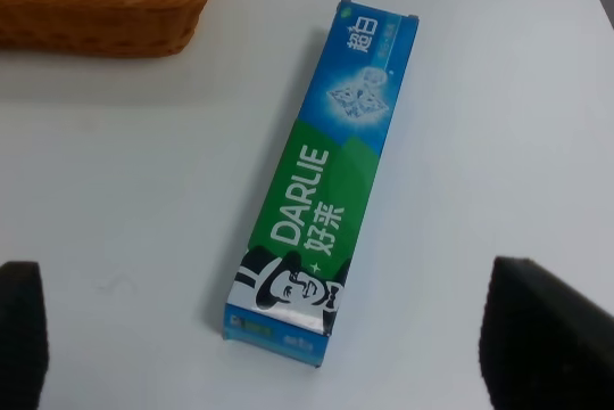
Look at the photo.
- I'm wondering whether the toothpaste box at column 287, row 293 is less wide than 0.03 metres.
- Nope
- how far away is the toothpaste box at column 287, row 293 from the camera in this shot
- 0.350 metres
